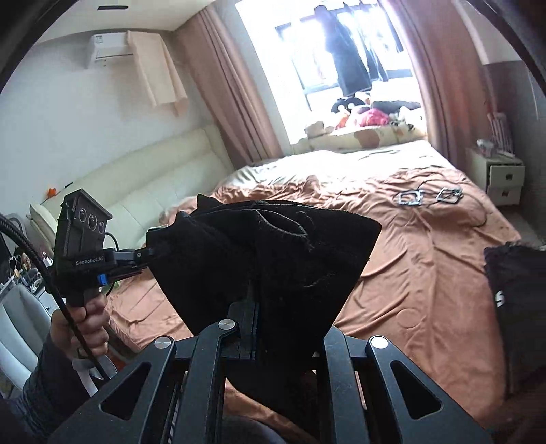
### How far away from the viewer does the small black garment at 273,246 sit? I need it in metres. Roughly is fine. Reply in plain English.
From the viewpoint of this photo, the small black garment at 273,246 is 0.1 m away.

### please estimate depth for the spot at 148,214
I need it in metres. Roughly is fine. Reply in plain English.
The camera sees the spot at 148,214 at a depth of 1.3 m.

### closest to cam between the spot at 239,49 and the spot at 319,300? Reply in plain English.
Of the two, the spot at 239,49 and the spot at 319,300, the one nearest the camera is the spot at 319,300.

### Would you say the spot at 139,239 sits under 0.7 m away from the camera? (Y/N)
N

### When you look at this picture and think about how far things are from the camera, which would you say is nearer, the spot at 291,126 or the spot at 372,294? Reply in plain English.
Of the spot at 291,126 and the spot at 372,294, the one in front from the camera's view is the spot at 372,294.

### What is the depth value of the spot at 345,112? I need it in metres. Roughly is fine. Reply in plain English.
Along the camera's viewing axis, the spot at 345,112 is 1.6 m out.

